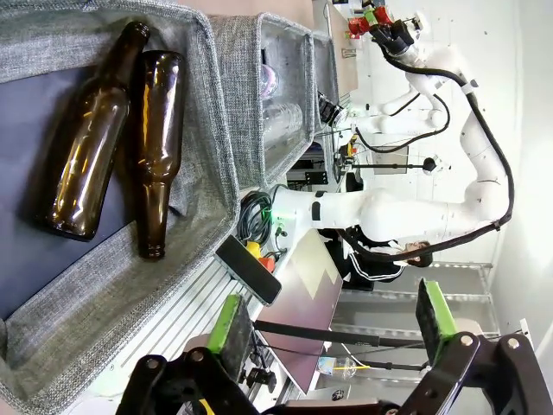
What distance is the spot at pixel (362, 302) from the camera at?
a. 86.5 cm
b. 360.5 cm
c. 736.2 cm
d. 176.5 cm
b.
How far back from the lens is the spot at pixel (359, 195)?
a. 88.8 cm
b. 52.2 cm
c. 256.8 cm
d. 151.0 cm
a.
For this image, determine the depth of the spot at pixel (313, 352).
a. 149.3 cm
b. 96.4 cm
b.
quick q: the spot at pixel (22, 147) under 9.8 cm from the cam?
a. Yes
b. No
b.
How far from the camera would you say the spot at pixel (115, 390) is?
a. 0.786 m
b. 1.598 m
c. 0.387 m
c.
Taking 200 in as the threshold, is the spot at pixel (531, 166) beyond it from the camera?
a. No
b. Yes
a.
